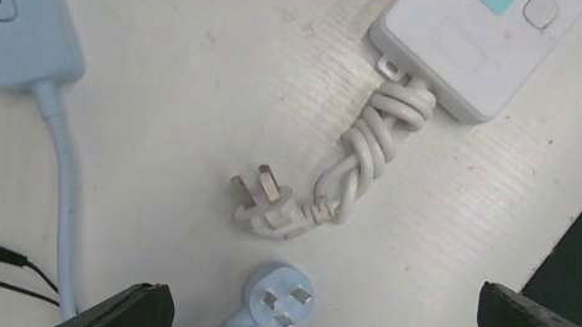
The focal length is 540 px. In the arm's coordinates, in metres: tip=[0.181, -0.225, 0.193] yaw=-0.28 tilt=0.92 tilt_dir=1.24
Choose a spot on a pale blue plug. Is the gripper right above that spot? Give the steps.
Pale blue plug: pixel (281, 295)
Going straight down, the gripper lands at: (306, 274)
Error right in the image ≈ -0.013 m
Error up in the image ≈ -0.011 m
Image right, in the arm's axes = (cos(yaw), sin(yaw)) = (cos(-0.28), sin(-0.28)) = (0.961, -0.276)
Image up, in the arm's axes = (-sin(yaw), cos(yaw)) = (0.276, 0.961)
Move = error right × image right + error up × image up = -0.013 × (0.961, -0.276) + (-0.011) × (0.276, 0.961) = (-0.016, -0.007) m
Target = tip + move = (0.181, -0.225) + (-0.016, -0.007) = (0.165, -0.232) m
Distance to move = √((-0.016)² + (-0.007)²) = 0.017 m
Lined up (within 0.02 m)? 0.017 < 0.02, so yes
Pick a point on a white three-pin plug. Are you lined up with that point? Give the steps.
White three-pin plug: pixel (262, 205)
Going straight down, the gripper lands at: (306, 274)
Error right in the image ≈ -0.024 m
Error up in the image ≈ 0.035 m
Image right, in the arm's axes = (cos(yaw), sin(yaw)) = (cos(-0.28), sin(-0.28)) = (0.961, -0.276)
Image up, in the arm's axes = (-sin(yaw), cos(yaw)) = (0.276, 0.961)
Move = error right × image right + error up × image up = -0.024 × (0.961, -0.276) + 0.035 × (0.276, 0.961) = (-0.013, 0.040) m
Target = tip + move = (0.181, -0.225) + (-0.013, 0.040) = (0.168, -0.185) m
Distance to move = √((-0.013)² + 0.040²) = 0.042 m
Lined up (within 0.02 m)? 0.042 ≥ 0.02, so no
